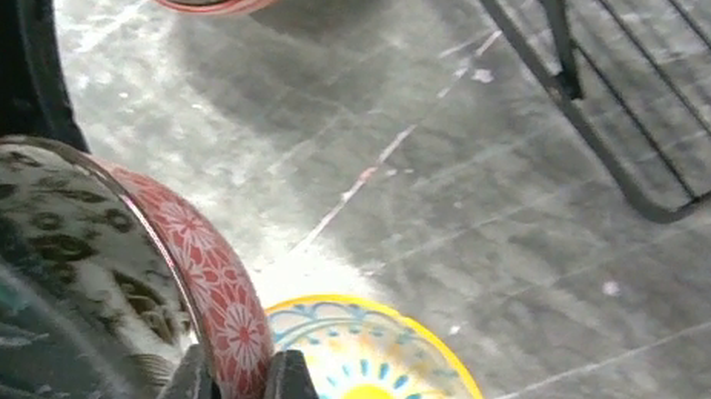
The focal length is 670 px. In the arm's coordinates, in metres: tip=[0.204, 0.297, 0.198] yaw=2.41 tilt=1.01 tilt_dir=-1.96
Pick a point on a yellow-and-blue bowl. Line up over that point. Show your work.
Yellow-and-blue bowl: pixel (396, 389)
Spot straight below the gripper: (452, 338)
Offset right in the picture: about -0.017 m
Offset up in the picture: about -0.021 m
Picture right, in the arm's axes = (cos(yaw), sin(yaw)) = (cos(2.41), sin(2.41)) = (-0.744, 0.668)
Picture up, in the arm's axes = (-sin(yaw), cos(yaw)) = (-0.668, -0.744)
Move = offset right * picture right + offset up * picture up = -0.017 * (-0.744, 0.668) + (-0.021) * (-0.668, -0.744) = (0.027, 0.004) m
New position = tip + move = (0.204, 0.297) + (0.027, 0.004) = (0.231, 0.301) m
Length of the move = sqrt(0.027^2 + 0.004^2) = 0.027 m
Lined up to begin with (within 0.02 m)? 0.027 >= 0.02, so no
